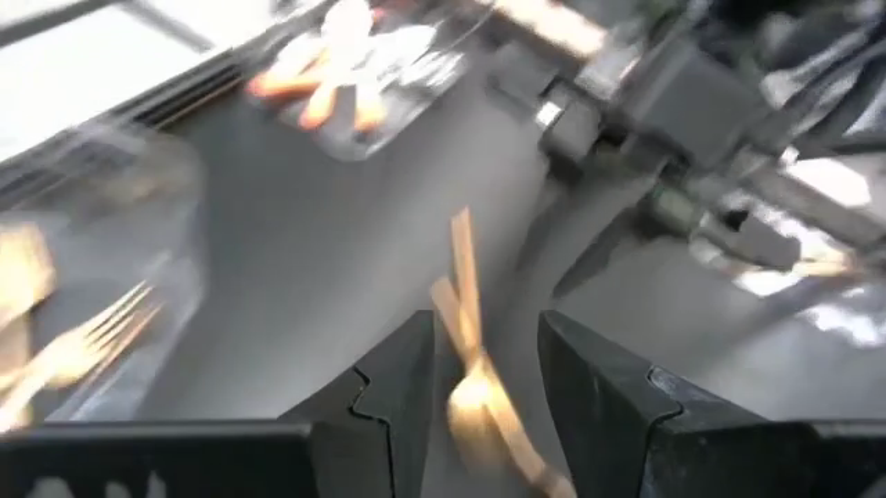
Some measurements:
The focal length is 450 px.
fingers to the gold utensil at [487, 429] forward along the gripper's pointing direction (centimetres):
15.0
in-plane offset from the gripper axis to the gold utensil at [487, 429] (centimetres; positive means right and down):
[1.7, 16.3]
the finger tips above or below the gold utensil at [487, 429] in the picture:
above
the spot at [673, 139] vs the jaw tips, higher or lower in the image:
higher
